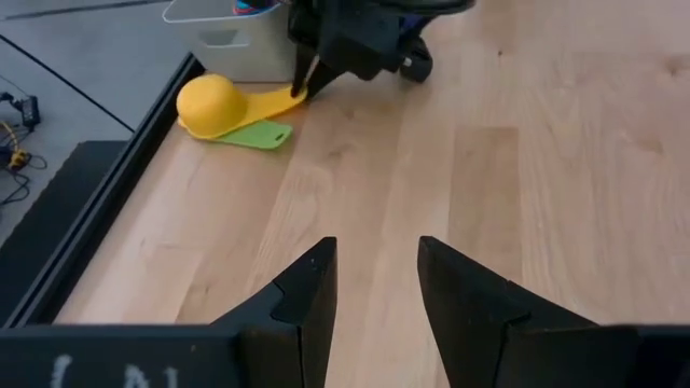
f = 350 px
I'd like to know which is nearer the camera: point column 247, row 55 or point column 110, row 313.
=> Looks like point column 110, row 313.
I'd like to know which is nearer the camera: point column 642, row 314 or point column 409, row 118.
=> Looks like point column 642, row 314.
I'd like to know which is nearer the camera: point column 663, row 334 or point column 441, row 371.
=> Looks like point column 663, row 334.
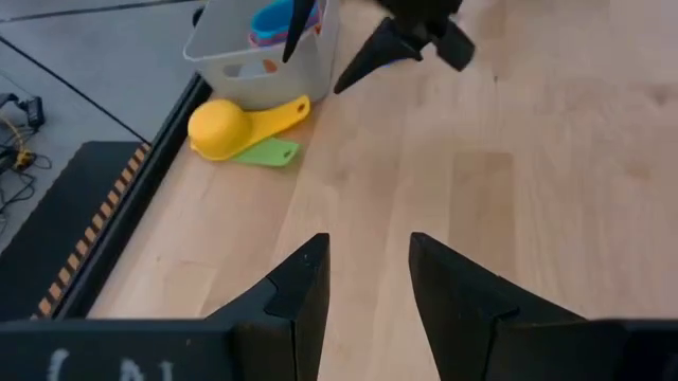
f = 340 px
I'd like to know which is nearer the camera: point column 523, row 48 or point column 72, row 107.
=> Looks like point column 523, row 48.
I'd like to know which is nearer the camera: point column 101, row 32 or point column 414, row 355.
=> Looks like point column 414, row 355.
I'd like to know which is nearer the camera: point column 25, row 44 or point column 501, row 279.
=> Looks like point column 501, row 279.
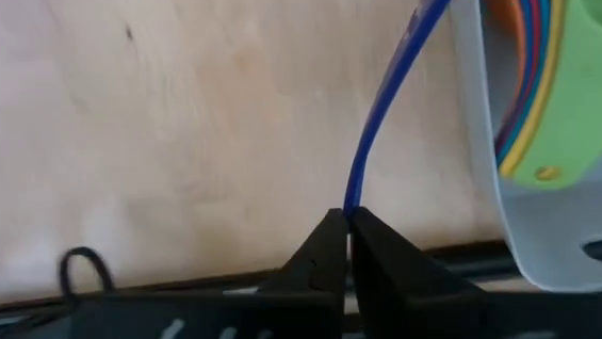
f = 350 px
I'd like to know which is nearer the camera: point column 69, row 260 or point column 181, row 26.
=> Looks like point column 181, row 26.
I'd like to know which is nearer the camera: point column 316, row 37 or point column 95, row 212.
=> Looks like point column 316, row 37.
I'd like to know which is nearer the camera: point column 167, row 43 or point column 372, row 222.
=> Looks like point column 372, row 222.
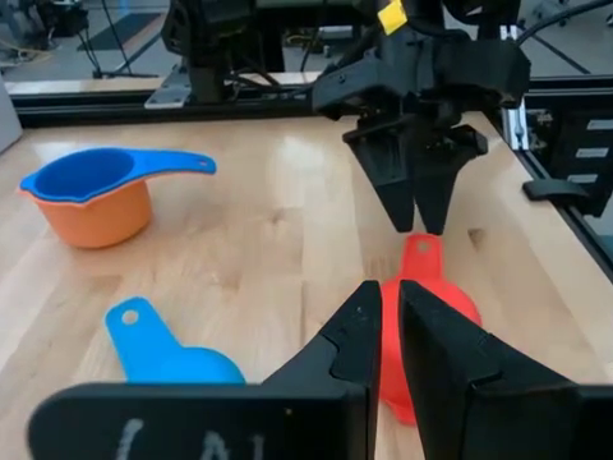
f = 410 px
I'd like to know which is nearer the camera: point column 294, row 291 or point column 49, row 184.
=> Looks like point column 294, row 291.
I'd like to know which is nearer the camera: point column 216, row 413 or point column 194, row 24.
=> Looks like point column 216, row 413.
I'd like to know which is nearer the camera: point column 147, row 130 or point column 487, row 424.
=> Looks like point column 487, row 424.
